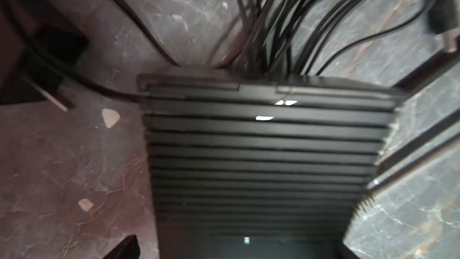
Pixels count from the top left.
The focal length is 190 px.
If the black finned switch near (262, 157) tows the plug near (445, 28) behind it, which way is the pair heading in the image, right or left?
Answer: Left
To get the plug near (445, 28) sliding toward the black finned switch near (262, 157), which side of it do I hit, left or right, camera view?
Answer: Right
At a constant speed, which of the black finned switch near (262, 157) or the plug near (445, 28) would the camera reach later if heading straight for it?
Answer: The plug
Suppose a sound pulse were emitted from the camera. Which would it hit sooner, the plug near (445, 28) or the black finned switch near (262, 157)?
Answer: The black finned switch
